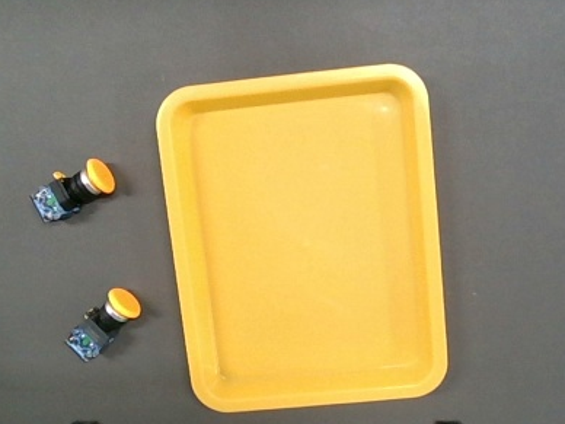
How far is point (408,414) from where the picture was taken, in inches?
Roughly 23.5 inches from the viewpoint.
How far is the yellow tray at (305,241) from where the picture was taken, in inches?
Roughly 23.1 inches from the viewpoint.
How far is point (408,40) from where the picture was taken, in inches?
Roughly 22.3 inches from the viewpoint.
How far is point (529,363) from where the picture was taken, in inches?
Roughly 22.9 inches from the viewpoint.
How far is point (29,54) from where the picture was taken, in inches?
Roughly 23.5 inches from the viewpoint.
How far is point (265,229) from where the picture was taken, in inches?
Roughly 23.2 inches from the viewpoint.
